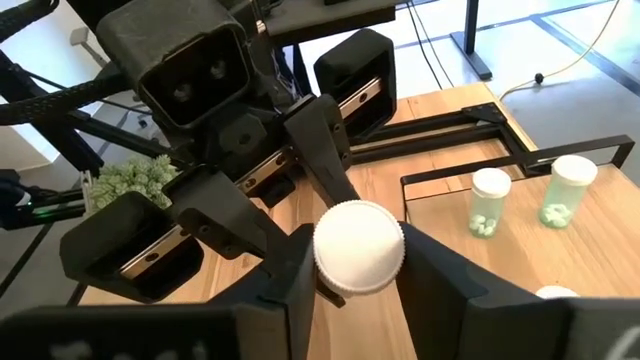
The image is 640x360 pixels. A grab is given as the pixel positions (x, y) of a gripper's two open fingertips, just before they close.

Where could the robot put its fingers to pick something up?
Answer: [[529, 182], [600, 205]]

